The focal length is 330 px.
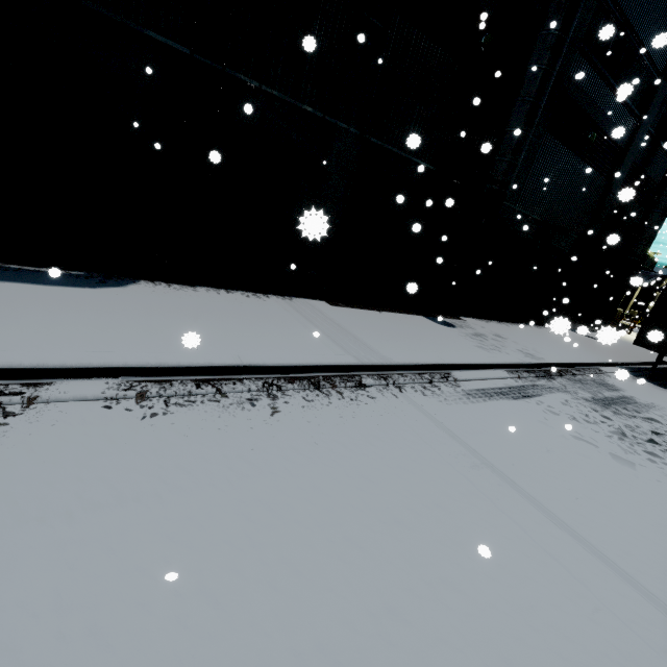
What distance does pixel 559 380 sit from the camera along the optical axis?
10.2 m

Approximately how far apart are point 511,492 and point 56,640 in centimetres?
468

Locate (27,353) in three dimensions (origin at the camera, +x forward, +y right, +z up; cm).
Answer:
(400, -367, -24)

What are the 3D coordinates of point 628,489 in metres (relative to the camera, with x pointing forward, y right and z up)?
(5.26, 4.66, -2.46)

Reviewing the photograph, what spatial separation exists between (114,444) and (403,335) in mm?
7444

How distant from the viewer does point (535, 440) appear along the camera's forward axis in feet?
19.7

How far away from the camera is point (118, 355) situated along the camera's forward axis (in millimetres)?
4473

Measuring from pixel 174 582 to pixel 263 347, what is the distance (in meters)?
3.98

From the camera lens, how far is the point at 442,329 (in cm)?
1140

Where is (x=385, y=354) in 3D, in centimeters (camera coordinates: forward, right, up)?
(744, 115, -48)

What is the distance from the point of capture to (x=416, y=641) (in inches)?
96.8

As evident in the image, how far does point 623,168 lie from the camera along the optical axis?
55.1 feet

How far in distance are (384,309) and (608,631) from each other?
9.89 meters

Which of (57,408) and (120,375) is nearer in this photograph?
(57,408)

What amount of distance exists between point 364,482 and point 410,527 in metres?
0.68

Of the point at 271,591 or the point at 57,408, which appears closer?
the point at 271,591

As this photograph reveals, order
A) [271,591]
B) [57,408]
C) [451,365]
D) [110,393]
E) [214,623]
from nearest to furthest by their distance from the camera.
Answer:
[214,623] < [271,591] < [57,408] < [110,393] < [451,365]

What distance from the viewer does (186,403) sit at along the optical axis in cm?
438

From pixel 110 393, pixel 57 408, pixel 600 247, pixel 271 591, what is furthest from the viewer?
pixel 600 247

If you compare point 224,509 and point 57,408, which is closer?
point 224,509

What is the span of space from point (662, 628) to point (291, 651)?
3.47 metres

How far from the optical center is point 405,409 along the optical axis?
5844 mm

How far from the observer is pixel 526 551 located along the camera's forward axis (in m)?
3.50
